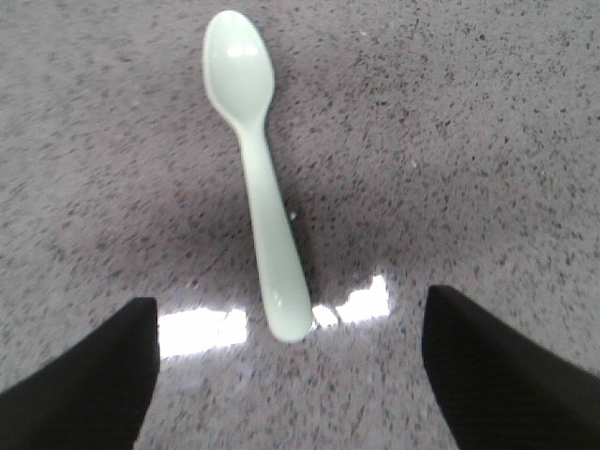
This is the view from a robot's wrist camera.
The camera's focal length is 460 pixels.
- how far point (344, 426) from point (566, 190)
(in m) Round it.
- 0.16 m
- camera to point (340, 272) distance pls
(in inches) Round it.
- 9 in
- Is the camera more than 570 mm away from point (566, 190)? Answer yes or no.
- No
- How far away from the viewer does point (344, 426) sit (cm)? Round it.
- 23 cm
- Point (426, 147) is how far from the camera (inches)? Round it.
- 9 in
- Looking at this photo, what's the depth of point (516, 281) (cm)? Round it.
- 23 cm
